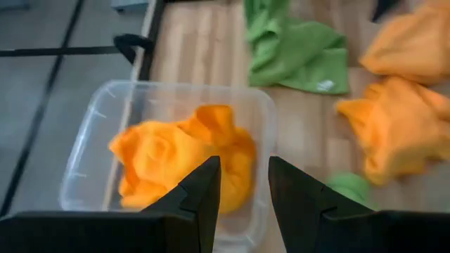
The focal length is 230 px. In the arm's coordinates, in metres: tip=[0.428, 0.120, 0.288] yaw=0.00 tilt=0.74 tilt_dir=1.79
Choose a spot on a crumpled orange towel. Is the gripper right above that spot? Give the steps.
Crumpled orange towel: at (176, 152)
Spot straight below the gripper: (269, 202)
Gap right in the image ~ -0.103 m
Gap up in the image ~ 0.052 m
Image right, in the arm's axes = (cos(yaw), sin(yaw)) = (cos(0.00), sin(0.00)) = (1.000, 0.000)
Image up, in the arm's axes = (-sin(yaw), cos(yaw)) = (0.000, 1.000)
Move = gap right * image right + gap up * image up = -0.103 * (1.000, 0.000) + 0.052 * (0.000, 1.000) = (-0.103, 0.052) m
Target = tip + move = (0.428, 0.120) + (-0.103, 0.052) = (0.325, 0.172) m
Length of the move = sqrt((-0.103)**2 + 0.052**2) = 0.115 m
Lined up (within 0.02 m)? 0.115 >= 0.02, so no
